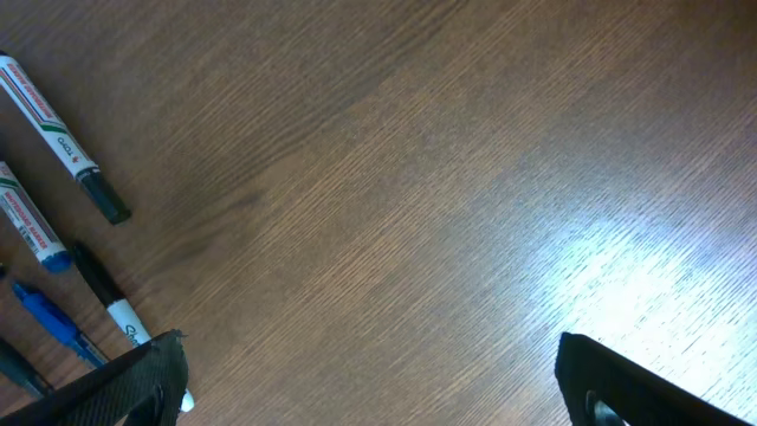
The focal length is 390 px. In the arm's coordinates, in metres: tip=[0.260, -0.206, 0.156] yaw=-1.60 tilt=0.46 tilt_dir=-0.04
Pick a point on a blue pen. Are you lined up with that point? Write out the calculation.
Blue pen: at (51, 317)
Spot straight below the gripper: (374, 271)
Offset right in the picture ≈ -0.215 m
Offset up in the picture ≈ -0.032 m
Picture right, in the arm's axes = (cos(yaw), sin(yaw)) = (cos(-1.60), sin(-1.60)) = (-0.029, -1.000)
Picture up, in the arm's axes = (-sin(yaw), cos(yaw)) = (1.000, -0.029)
Move = offset right * picture right + offset up * picture up = -0.215 * (-0.029, -1.000) + (-0.032) * (1.000, -0.029) = (-0.026, 0.216) m
Goal = tip + move = (0.260, -0.206) + (-0.026, 0.216) = (0.234, 0.010) m
Length of the move = sqrt((-0.026)^2 + 0.216^2) = 0.218 m
Lined up (within 0.02 m)? 0.218 >= 0.02, so no
